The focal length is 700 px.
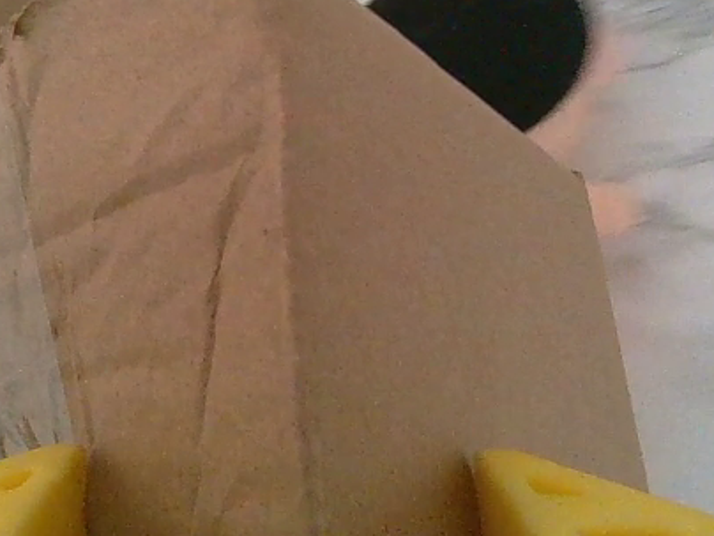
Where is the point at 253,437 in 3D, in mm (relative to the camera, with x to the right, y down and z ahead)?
(-12, 19, 80)

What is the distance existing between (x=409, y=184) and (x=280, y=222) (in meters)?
0.03

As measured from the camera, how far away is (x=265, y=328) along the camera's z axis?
8.0 centimetres

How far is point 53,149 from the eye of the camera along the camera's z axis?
0.10 meters

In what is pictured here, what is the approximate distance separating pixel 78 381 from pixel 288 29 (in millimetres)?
56

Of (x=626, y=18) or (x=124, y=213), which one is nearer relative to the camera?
(x=124, y=213)

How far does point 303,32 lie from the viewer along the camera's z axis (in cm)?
9.2

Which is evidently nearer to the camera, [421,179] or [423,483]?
[423,483]

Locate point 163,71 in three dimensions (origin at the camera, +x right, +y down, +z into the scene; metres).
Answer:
(-0.027, -0.028, 0.094)

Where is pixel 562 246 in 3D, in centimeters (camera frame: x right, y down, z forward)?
(4.7, -0.5, 16.9)

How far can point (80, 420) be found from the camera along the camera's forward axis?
9.4cm

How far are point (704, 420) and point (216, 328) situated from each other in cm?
25.9

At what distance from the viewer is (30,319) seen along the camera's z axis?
4.20 inches

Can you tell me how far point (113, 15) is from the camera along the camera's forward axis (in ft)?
0.33

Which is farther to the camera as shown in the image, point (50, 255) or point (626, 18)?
point (626, 18)

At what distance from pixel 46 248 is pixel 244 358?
0.04 metres

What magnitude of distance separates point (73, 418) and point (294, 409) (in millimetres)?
37

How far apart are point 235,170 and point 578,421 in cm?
9.5

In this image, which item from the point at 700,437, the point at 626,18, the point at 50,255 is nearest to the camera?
the point at 50,255

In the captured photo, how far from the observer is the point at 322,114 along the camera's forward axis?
0.09 m

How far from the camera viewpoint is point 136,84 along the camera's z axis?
0.10 meters

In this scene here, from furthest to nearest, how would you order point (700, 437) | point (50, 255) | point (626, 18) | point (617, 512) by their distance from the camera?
point (626, 18), point (700, 437), point (50, 255), point (617, 512)

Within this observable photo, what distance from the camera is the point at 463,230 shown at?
122mm
